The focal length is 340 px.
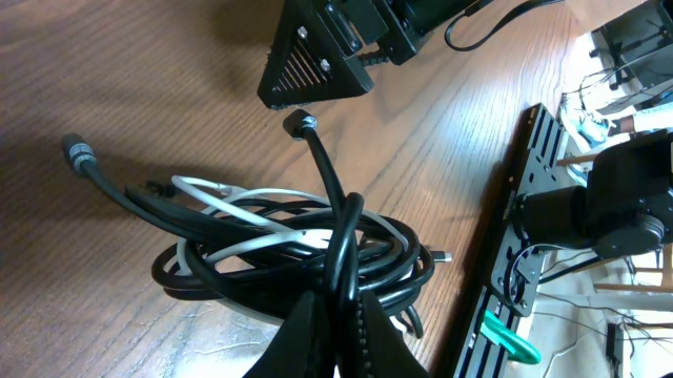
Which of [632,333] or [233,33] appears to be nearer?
[233,33]

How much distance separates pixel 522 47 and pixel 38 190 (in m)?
0.631

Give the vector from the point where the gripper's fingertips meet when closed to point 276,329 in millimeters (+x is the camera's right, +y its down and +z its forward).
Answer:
(-44, 66, 147)

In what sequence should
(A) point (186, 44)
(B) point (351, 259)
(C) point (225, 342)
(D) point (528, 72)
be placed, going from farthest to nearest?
(D) point (528, 72), (A) point (186, 44), (C) point (225, 342), (B) point (351, 259)

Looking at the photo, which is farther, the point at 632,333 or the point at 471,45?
the point at 632,333

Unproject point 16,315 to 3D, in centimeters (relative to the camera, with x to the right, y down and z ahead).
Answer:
(-16.7, 6.5, 17.6)

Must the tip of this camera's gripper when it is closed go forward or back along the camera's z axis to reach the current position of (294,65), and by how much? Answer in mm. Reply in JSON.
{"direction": "forward", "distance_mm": 101}

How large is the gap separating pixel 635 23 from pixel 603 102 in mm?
853

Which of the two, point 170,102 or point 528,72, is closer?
point 170,102

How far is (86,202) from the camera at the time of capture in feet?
0.664

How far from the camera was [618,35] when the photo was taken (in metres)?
2.714

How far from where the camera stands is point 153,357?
201 millimetres

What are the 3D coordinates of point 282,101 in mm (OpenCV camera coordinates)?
(-35, -55, 215)

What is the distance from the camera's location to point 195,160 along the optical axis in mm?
241

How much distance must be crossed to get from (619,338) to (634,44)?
2.179 metres

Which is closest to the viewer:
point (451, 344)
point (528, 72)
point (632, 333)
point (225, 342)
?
point (225, 342)

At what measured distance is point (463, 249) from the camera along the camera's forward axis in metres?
0.363

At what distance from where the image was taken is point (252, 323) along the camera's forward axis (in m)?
0.235

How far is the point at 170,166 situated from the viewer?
0.232 metres

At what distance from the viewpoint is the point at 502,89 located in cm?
48.3

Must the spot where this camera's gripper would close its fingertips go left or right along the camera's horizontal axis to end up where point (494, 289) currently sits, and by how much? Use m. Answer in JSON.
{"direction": "right", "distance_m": 0.155}

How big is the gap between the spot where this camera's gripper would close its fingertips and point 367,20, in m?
0.153

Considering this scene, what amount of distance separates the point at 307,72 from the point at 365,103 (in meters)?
0.152

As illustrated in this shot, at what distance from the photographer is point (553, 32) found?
632 millimetres

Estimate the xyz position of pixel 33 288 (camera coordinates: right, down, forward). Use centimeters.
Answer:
(-16.4, 5.3, 18.1)

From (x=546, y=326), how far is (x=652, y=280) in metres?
0.997
